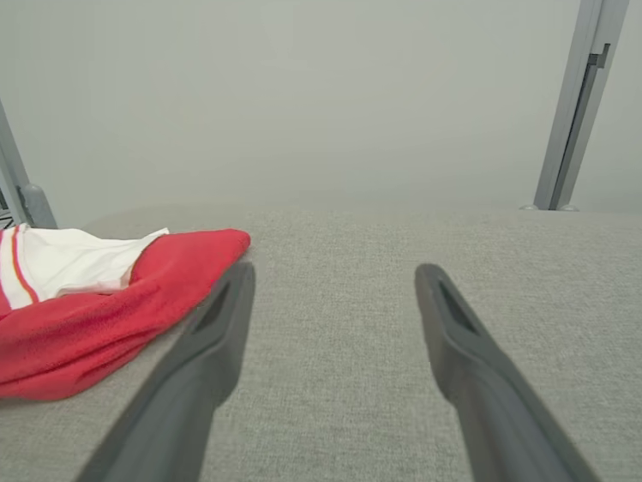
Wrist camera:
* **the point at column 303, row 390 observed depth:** 228 mm.
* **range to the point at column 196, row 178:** 801 mm.
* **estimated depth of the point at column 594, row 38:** 589 mm.
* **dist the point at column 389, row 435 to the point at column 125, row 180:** 779 mm.
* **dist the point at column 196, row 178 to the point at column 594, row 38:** 692 mm.
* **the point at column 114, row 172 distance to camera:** 824 mm.
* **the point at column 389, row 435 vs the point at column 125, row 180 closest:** The point at column 389, row 435.
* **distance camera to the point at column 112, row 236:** 425 mm.
